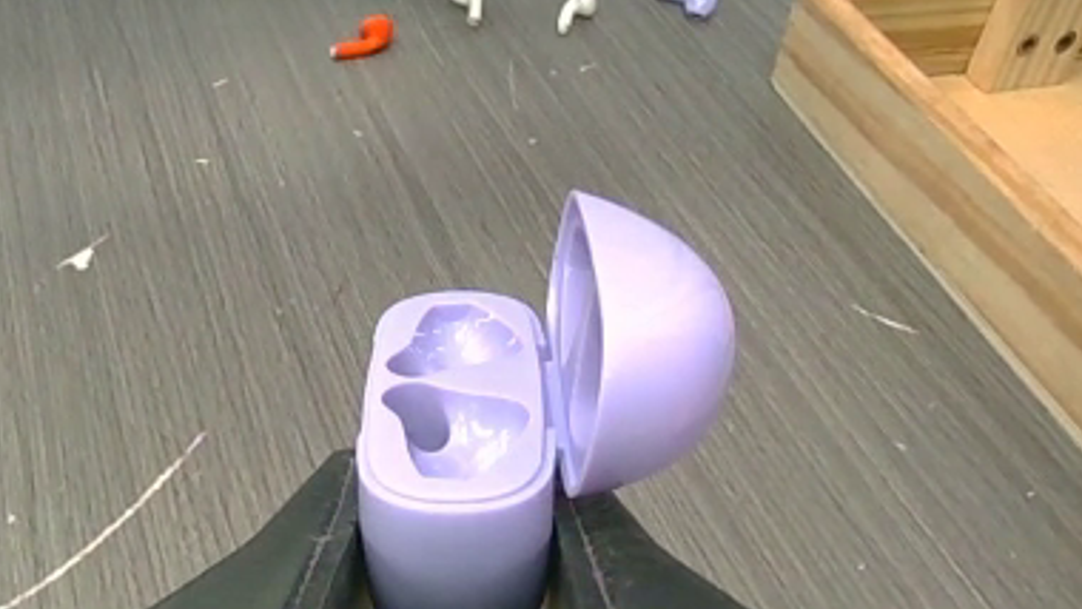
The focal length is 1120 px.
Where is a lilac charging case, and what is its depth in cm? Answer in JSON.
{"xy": [485, 402], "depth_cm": 12.1}
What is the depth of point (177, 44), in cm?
50.0
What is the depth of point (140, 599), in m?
0.306
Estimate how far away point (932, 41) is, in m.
0.504
